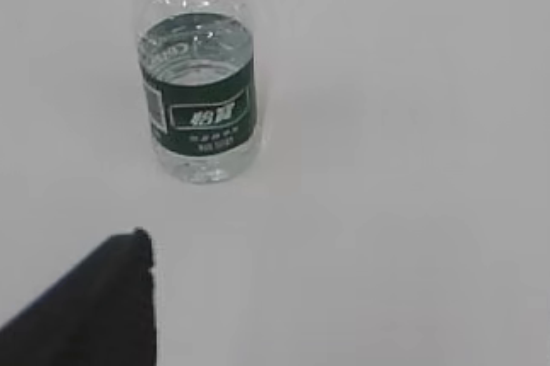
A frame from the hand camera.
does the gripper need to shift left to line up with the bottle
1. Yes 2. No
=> 1
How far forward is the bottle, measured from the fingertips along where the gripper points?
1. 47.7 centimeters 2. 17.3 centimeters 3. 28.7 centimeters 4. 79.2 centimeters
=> 3
